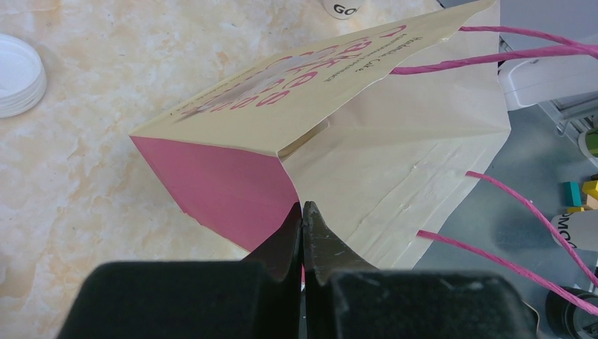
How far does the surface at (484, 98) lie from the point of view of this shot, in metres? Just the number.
0.270

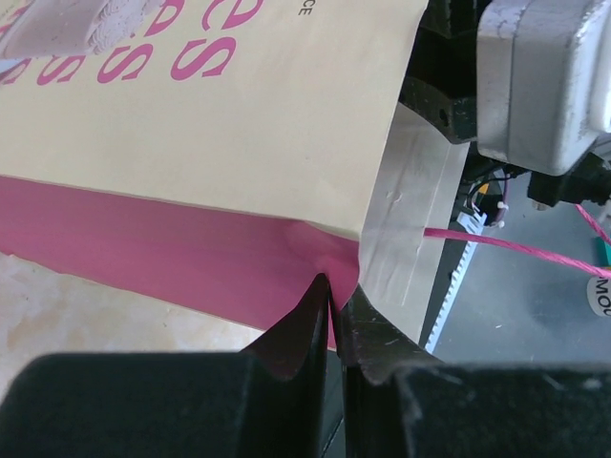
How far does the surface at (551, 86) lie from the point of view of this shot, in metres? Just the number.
0.089

